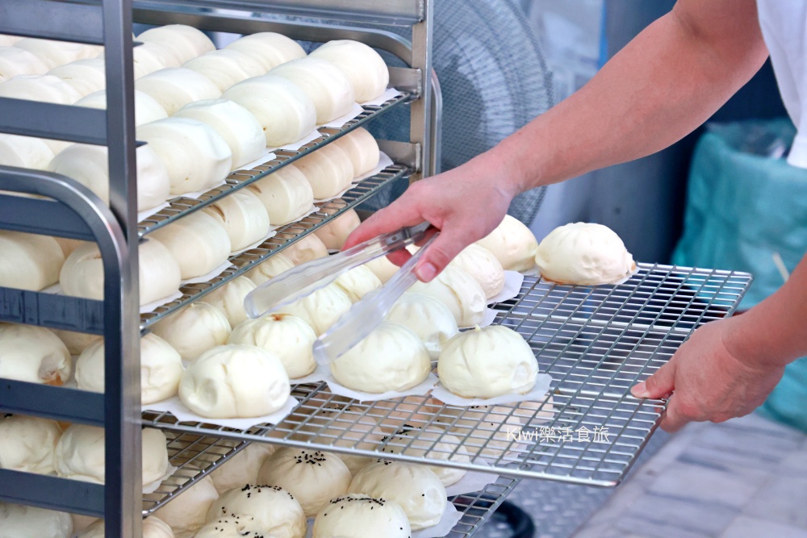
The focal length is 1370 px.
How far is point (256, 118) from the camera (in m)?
1.260
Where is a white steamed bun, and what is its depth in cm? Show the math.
Pixel: (98, 173)
Opposite edges: (52, 160), (170, 185)
Size in pixels = √((170 - 52)² + (185 - 160)²) = 121 px
Physical size ≈ 9.4 cm
Depth = focal length · physical size / size in pixels = 1370 · 9.4 / 121 = 106.4 cm
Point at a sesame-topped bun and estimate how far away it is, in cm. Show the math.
Pixel: (404, 490)
Opposite edges: (360, 470), (445, 507)
Size in pixels = √((445 - 360)² + (507 - 470)²) = 93 px
Physical size ≈ 9.0 cm
Depth = focal length · physical size / size in pixels = 1370 · 9.0 / 93 = 132.6 cm
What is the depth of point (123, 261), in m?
1.021
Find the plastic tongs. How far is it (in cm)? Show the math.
Pixel: (332, 271)
Opposite edges: (250, 316), (437, 232)
Size in pixels = √((437 - 250)² + (316 - 232)²) = 205 px
Physical size ≈ 17.1 cm
Depth = focal length · physical size / size in pixels = 1370 · 17.1 / 205 = 114.3 cm
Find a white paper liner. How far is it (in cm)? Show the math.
Pixel: (234, 423)
Opposite edges: (144, 409), (287, 415)
Size in pixels = √((287 - 144)² + (415 - 409)²) = 143 px
Physical size ≈ 11.8 cm
Depth = focal length · physical size / size in pixels = 1370 · 11.8 / 143 = 113.0 cm
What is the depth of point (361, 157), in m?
1.485
